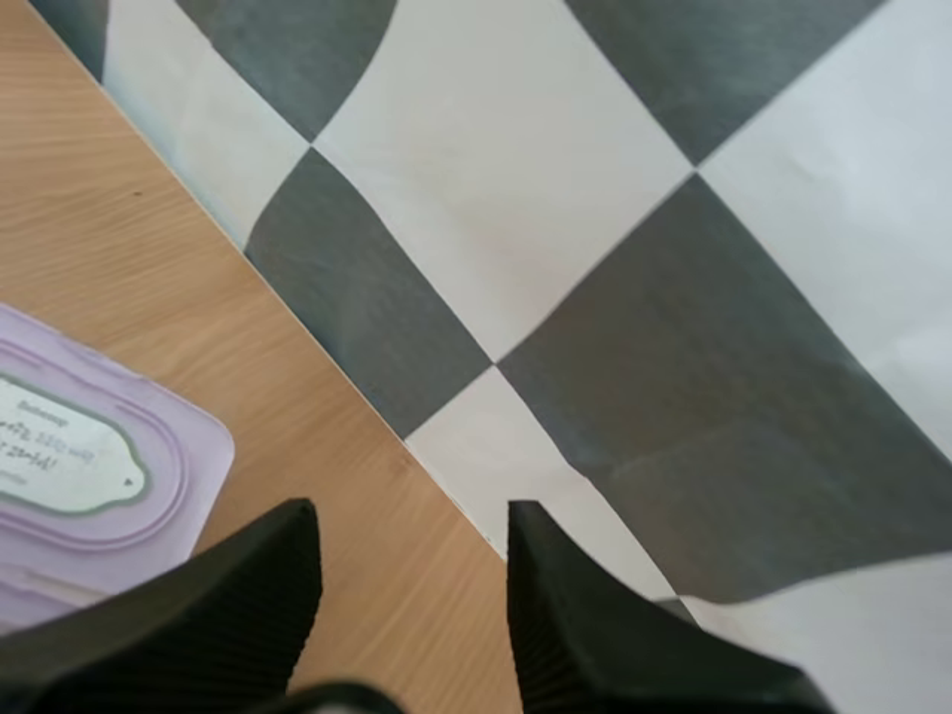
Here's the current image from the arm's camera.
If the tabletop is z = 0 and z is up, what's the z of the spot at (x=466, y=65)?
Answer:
Measured up from the tabletop, the spot at (x=466, y=65) is at 0.183m.
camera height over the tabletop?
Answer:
The lens's height over the tabletop is 0.270m.
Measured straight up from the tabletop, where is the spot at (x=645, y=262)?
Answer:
Relative to the tabletop, the height of the spot at (x=645, y=262) is 0.194m.
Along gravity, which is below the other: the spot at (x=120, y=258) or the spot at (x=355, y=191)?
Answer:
Of the spot at (x=120, y=258) and the spot at (x=355, y=191), the spot at (x=120, y=258) is lower.
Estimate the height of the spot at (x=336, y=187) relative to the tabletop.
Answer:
The spot at (x=336, y=187) is 0.080m above the tabletop.
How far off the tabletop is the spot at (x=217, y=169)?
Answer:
Relative to the tabletop, the height of the spot at (x=217, y=169) is 0.028m.
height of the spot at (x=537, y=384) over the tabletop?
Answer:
The spot at (x=537, y=384) is 0.100m above the tabletop.
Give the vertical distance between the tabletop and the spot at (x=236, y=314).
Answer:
Relative to the tabletop, the height of the spot at (x=236, y=314) is 0.000m.
